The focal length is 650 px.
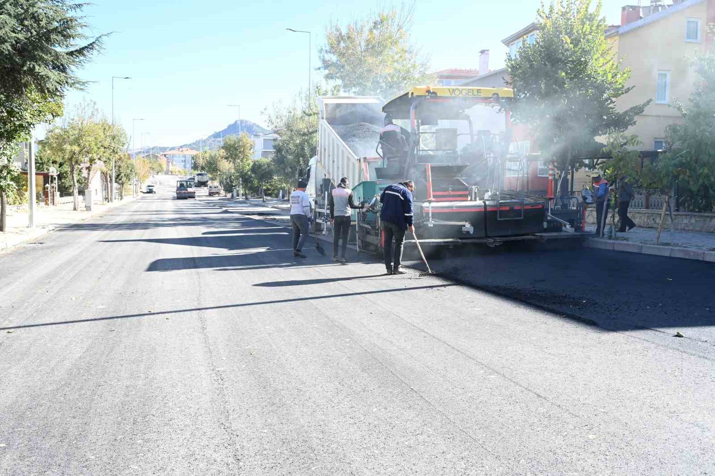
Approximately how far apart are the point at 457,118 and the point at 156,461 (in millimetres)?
11591

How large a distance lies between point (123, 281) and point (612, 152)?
11.7 meters

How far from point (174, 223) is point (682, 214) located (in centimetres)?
1911

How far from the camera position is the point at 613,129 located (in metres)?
22.7

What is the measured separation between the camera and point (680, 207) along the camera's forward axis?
20.0 m

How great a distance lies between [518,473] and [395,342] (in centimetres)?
306

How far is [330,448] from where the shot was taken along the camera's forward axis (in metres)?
3.86

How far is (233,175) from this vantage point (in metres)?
73.9

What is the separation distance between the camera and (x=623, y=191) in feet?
61.8

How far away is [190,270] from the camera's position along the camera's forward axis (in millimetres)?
12188

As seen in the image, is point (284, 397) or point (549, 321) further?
point (549, 321)

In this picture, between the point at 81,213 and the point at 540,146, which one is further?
the point at 81,213

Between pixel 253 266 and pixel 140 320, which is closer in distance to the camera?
pixel 140 320

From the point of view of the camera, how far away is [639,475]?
3.46 m

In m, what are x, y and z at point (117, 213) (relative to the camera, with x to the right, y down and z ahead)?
(-14.33, -1.48, 38.78)

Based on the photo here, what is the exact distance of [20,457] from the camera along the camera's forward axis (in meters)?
3.76

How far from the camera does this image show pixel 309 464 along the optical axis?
12.0 ft

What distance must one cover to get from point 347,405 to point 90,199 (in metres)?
38.3

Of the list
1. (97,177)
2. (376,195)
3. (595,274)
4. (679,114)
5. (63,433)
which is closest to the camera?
(63,433)

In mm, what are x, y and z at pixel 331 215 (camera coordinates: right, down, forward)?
(-556, -488, 14062)

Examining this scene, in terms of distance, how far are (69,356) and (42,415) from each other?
1655 millimetres

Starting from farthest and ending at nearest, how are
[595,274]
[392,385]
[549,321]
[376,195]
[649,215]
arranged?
[649,215] → [376,195] → [595,274] → [549,321] → [392,385]

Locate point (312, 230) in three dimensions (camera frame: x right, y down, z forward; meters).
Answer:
(-1.56, -0.25, 22.38)
